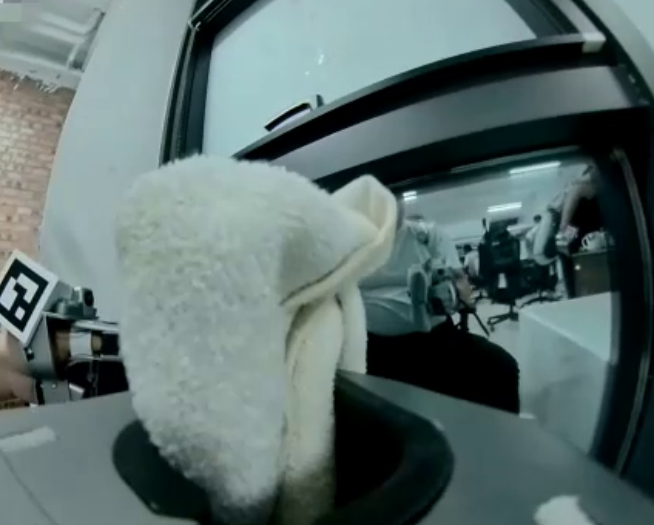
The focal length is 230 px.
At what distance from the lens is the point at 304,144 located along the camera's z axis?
11.84 inches

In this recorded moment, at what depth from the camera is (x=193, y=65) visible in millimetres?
497

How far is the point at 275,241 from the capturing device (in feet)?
0.20

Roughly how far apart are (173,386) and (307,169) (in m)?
0.30

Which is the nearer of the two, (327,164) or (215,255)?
(215,255)

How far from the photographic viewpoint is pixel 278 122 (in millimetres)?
317

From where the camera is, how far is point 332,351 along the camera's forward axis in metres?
0.08

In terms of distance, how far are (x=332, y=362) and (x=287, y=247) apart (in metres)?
0.04

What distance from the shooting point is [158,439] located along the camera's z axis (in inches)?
1.78

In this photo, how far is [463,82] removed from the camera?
19.3 cm

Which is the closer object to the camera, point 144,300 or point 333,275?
point 144,300

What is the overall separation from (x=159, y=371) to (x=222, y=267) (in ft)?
0.10

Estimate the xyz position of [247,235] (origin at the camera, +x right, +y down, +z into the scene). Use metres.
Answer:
(-0.020, -0.007, 0.057)

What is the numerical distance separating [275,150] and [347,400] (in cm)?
34.8

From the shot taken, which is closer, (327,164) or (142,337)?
(142,337)

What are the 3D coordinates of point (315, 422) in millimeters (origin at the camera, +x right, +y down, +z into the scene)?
(-2, 54, 72)

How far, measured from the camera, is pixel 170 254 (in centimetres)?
4.9
